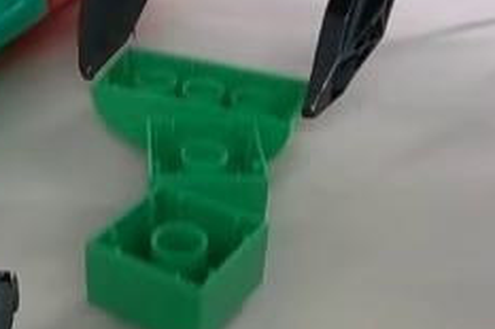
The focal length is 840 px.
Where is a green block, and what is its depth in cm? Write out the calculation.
Location: (179, 266)
Edge pixels: (95, 238), (251, 292)
Size in pixels = √((251 − 95)² + (292 − 238)²) = 165 px
Real size ≈ 3.9 cm
Depth = focal length × real size / size in pixels = 840 × 3.9 / 165 = 19.9 cm
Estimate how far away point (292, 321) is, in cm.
20.6
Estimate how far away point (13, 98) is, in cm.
28.3
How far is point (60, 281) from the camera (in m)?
0.212
